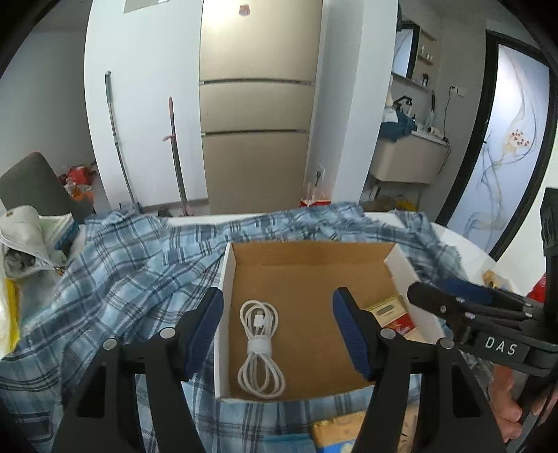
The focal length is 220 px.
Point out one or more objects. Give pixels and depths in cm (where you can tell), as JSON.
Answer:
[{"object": "cardboard box", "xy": [307, 254], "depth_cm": 28.4}, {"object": "coiled white cable", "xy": [261, 348]}, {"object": "blue plaid shirt", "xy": [115, 275], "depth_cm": 21.9}]

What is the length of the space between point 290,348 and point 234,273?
0.118m

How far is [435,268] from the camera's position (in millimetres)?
270

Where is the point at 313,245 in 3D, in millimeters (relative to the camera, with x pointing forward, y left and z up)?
(276, -44, -14)

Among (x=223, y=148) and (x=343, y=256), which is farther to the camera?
(x=223, y=148)

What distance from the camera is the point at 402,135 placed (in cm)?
108.6

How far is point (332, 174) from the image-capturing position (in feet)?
4.355

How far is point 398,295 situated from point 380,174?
1.318 meters

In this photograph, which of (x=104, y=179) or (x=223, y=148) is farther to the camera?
(x=104, y=179)

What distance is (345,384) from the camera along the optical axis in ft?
0.564

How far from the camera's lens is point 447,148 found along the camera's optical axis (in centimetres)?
123.6

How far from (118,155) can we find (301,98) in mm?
1317

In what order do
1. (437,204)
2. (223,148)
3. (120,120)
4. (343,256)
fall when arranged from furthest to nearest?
(437,204) → (120,120) → (223,148) → (343,256)

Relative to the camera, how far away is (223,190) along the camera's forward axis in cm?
107.6

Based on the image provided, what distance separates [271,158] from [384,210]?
53.14 inches

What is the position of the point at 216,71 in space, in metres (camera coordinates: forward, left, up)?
(0.676, 0.264, 0.686)

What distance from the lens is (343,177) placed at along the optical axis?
4.255 feet

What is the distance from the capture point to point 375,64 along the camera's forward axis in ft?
2.659
